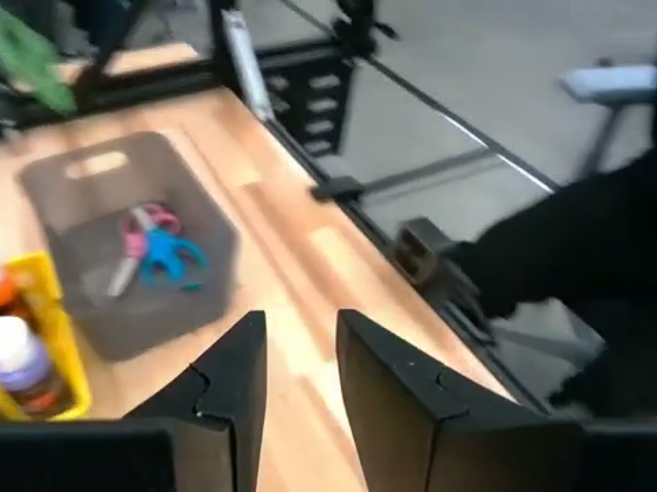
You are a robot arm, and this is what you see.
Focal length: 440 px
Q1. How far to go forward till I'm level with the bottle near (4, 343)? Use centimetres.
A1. 12.2 cm.

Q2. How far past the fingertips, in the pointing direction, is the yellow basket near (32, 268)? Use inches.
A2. 9.2 in.

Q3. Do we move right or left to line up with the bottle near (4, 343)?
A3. Left.

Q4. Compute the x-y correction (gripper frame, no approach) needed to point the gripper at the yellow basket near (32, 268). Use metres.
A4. Left 0.201 m, down 0.080 m.

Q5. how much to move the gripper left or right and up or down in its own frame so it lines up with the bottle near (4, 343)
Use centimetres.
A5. Left 16.1 cm, down 8.1 cm.

